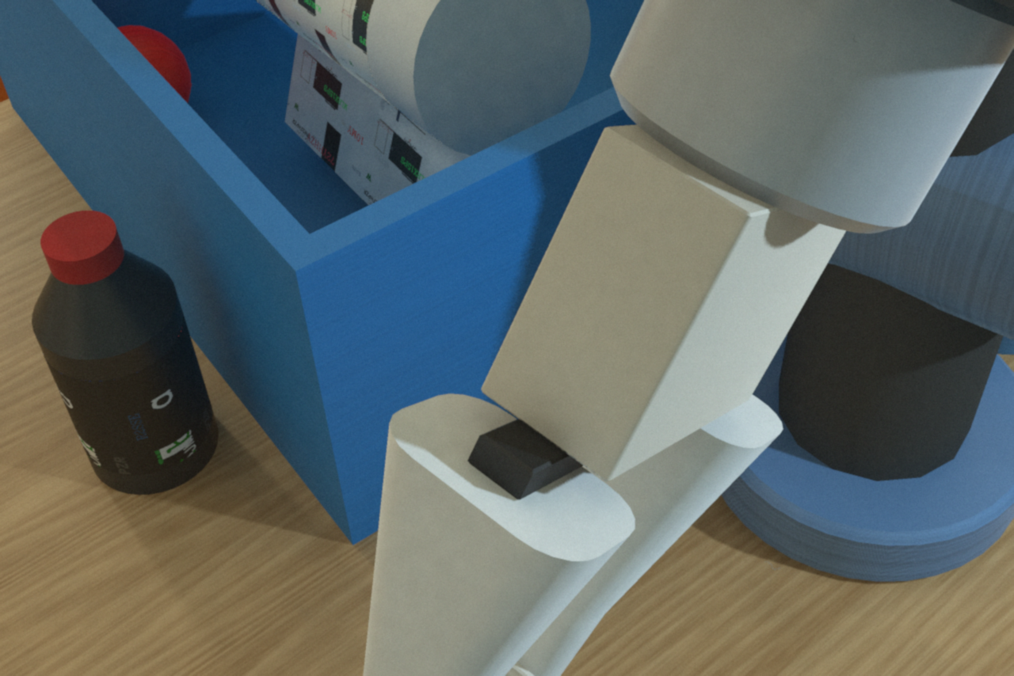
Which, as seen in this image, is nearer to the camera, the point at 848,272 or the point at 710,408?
the point at 710,408

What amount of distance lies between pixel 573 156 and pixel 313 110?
254 millimetres

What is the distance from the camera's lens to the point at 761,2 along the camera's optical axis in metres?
0.19

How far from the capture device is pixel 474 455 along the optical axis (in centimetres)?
21.0

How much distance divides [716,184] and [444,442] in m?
0.06

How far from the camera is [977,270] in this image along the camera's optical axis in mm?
437

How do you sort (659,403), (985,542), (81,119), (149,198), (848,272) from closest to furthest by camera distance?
1. (659,403)
2. (848,272)
3. (985,542)
4. (149,198)
5. (81,119)

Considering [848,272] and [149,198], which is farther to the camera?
[149,198]

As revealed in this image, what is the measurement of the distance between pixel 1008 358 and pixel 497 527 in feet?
1.69

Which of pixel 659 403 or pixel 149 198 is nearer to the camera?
pixel 659 403

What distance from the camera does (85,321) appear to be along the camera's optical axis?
539mm

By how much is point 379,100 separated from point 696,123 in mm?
495

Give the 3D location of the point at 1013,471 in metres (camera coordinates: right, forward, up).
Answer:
(0.214, 0.562, -0.056)

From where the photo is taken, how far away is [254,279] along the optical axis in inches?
20.34

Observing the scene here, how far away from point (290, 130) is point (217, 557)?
0.30 meters

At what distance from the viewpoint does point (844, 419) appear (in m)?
0.54

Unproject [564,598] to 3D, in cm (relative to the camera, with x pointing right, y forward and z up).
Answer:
(0.9, 21.1, -4.1)

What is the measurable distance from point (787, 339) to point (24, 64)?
432mm

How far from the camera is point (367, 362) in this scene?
519mm

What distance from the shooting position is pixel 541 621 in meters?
0.21

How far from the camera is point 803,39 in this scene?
0.19 metres

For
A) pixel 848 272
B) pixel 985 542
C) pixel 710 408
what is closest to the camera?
pixel 710 408

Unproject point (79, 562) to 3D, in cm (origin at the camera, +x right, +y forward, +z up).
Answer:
(-18.9, 58.8, -9.9)
